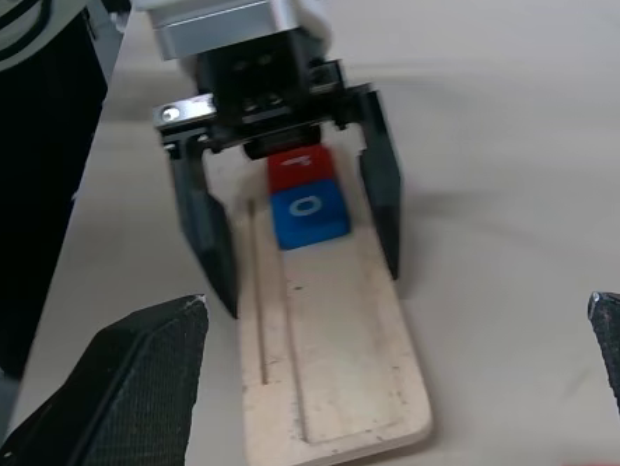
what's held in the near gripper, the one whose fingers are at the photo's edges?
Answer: Nothing, it's open
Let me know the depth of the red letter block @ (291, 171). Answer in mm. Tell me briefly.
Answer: Estimated at 263 mm.
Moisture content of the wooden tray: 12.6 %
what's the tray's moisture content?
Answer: The tray's moisture content is 12.6 %.
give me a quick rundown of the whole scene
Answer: A second robot gripper with two dark fingers is reaching down over a long pale wooden tray on a light surface. A red tile and a blue tile sit at the tray's far end. The dark fingers of the camera's own gripper show at the lower left and right edges.
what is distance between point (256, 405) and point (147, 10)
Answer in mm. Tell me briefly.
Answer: approx 129 mm
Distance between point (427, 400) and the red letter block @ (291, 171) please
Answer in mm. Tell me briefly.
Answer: Just about 127 mm.
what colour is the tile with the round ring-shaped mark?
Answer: Blue
